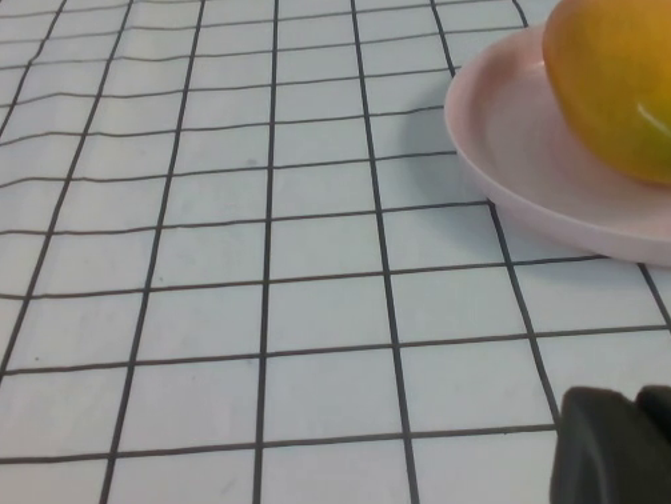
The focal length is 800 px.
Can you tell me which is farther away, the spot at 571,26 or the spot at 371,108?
the spot at 371,108

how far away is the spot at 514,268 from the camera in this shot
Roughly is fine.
12 in

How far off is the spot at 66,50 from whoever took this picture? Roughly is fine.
19 in

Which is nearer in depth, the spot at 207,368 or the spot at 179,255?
the spot at 207,368

